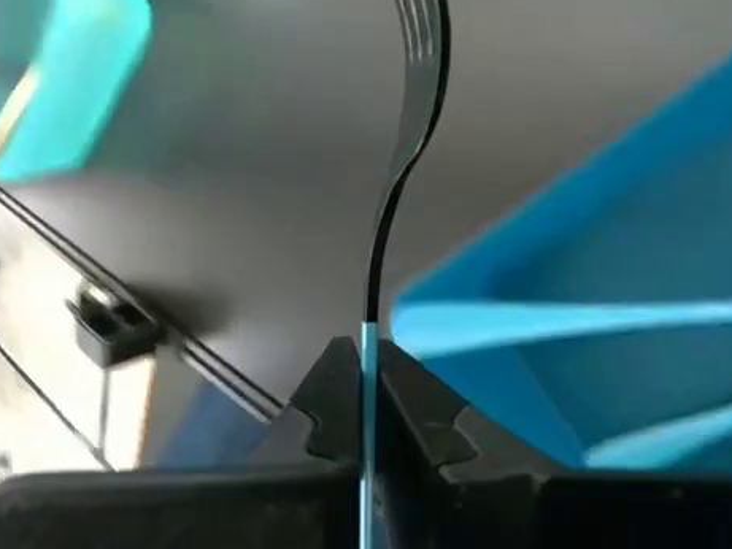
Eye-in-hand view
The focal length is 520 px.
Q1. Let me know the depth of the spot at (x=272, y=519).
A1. 4 cm

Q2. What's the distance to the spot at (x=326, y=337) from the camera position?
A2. 30 cm

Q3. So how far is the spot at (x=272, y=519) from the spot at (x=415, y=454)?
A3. 4 cm

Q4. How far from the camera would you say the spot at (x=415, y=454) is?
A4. 7 cm

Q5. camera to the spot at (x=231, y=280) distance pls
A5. 34 cm

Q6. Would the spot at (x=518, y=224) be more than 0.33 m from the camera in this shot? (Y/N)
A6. N

